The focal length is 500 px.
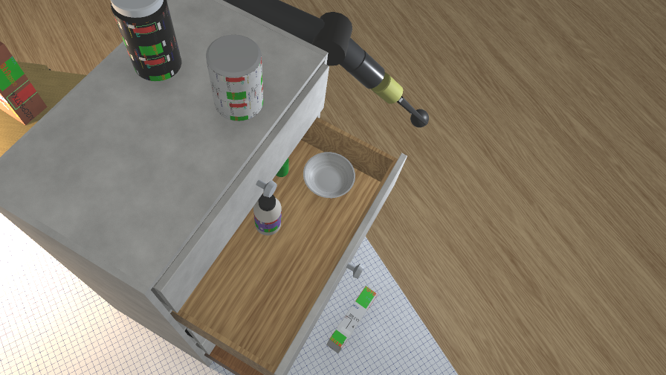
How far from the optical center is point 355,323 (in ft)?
3.99

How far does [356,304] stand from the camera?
1.24 m

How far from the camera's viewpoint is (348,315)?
1.22 meters

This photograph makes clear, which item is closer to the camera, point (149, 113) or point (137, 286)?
point (137, 286)

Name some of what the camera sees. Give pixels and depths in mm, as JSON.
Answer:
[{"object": "ball", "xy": [417, 121], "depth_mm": 1149}, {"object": "bowl", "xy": [328, 175], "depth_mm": 1020}, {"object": "bottle", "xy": [267, 215], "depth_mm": 884}, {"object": "can", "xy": [235, 77], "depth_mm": 662}]

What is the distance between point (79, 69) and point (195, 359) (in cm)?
171.8

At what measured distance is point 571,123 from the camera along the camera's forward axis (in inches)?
98.01

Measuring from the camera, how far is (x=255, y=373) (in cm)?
120.7

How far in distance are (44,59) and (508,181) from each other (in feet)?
7.34

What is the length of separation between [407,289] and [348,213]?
3.686ft

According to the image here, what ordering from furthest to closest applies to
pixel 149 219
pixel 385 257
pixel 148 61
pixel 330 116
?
pixel 330 116 → pixel 385 257 → pixel 148 61 → pixel 149 219

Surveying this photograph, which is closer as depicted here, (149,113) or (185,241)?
(185,241)

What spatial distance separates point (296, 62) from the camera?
2.685ft

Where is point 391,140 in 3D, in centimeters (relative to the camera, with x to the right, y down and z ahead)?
(27.2, -21.7, 233.9)

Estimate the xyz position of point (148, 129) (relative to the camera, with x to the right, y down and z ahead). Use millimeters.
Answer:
(-271, -86, 735)

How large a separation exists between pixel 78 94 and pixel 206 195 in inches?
10.20

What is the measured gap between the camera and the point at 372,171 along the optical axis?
1014mm

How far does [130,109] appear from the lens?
74.7 cm
